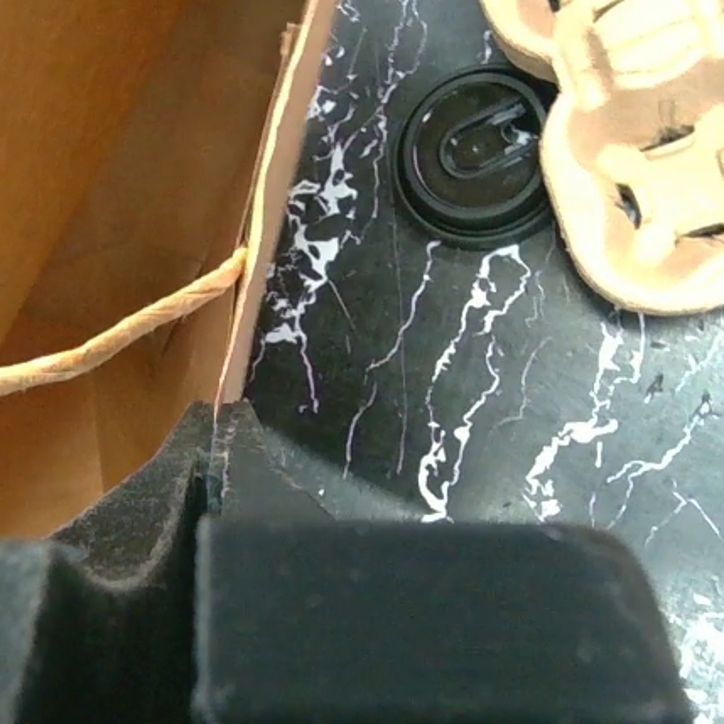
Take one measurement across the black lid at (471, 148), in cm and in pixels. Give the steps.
Physical size ≈ 8.3 cm
Edge pixels: (468, 72), (477, 247)
Size in pixels = sqrt((477 - 468)^2 + (247 - 72)^2) = 175 px
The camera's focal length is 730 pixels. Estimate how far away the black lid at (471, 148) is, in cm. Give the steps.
Distance = focal length * physical size / size in pixels = 730 * 8.3 / 175 = 34.6 cm
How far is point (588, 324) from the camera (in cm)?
34.9
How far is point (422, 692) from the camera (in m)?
0.029
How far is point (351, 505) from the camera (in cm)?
39.6
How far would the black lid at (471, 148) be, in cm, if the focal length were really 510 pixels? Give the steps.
Distance = focal length * physical size / size in pixels = 510 * 8.3 / 175 = 24.2 cm
